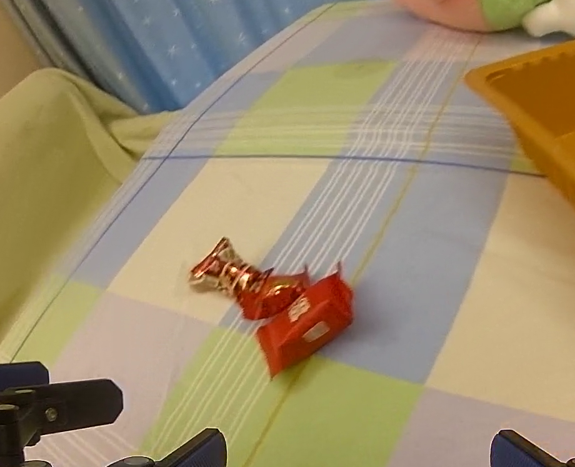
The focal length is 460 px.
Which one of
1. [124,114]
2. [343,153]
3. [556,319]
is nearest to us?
[556,319]

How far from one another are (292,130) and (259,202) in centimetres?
10.2

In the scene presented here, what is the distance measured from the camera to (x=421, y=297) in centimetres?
26.1

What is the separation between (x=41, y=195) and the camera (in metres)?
1.181

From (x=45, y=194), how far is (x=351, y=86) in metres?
1.025

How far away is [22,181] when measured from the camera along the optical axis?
3.703 ft

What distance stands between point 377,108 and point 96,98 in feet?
3.631

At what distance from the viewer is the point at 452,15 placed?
0.470m

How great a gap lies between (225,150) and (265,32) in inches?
23.49

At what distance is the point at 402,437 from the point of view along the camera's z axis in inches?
8.11

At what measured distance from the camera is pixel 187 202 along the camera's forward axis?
1.442 feet

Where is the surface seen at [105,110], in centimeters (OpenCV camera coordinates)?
(-54.5, -38.0, 129.5)

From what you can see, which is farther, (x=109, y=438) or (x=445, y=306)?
(x=109, y=438)

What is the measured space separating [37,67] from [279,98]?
1241 millimetres

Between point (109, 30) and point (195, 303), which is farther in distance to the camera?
point (109, 30)

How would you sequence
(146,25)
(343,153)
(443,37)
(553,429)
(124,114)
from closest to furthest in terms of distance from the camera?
1. (553,429)
2. (343,153)
3. (443,37)
4. (146,25)
5. (124,114)

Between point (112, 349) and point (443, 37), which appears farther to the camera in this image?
point (443, 37)

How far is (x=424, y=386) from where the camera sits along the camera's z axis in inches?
8.68

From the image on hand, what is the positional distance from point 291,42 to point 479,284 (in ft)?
1.706

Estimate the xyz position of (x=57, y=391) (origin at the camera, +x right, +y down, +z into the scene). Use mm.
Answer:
(-92, 57, 161)

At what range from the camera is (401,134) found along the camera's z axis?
382 millimetres

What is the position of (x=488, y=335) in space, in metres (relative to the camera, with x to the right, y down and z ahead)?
(0.105, 0.052, 0.226)

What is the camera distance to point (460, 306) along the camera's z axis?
0.246 meters
